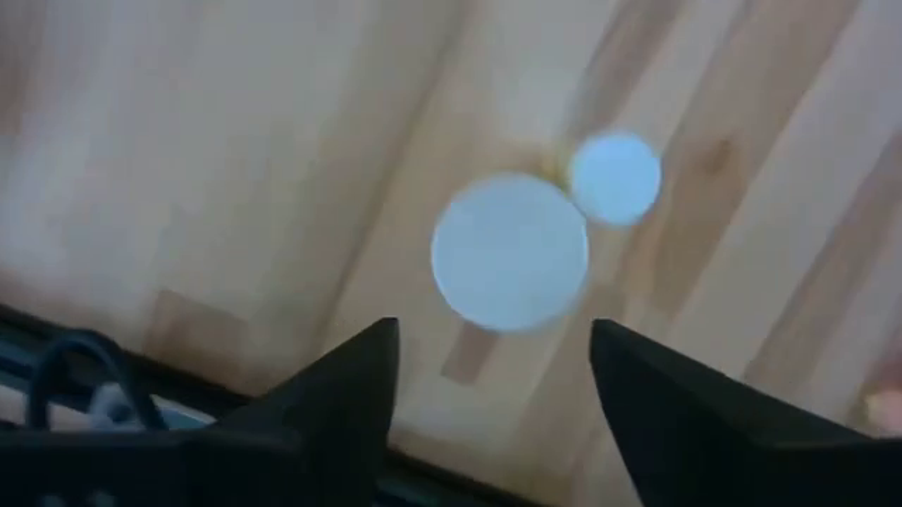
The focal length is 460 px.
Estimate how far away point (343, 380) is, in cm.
7.2
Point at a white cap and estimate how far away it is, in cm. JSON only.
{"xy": [509, 240], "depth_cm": 12.5}
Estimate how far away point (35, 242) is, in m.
0.18
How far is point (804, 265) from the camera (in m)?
0.20
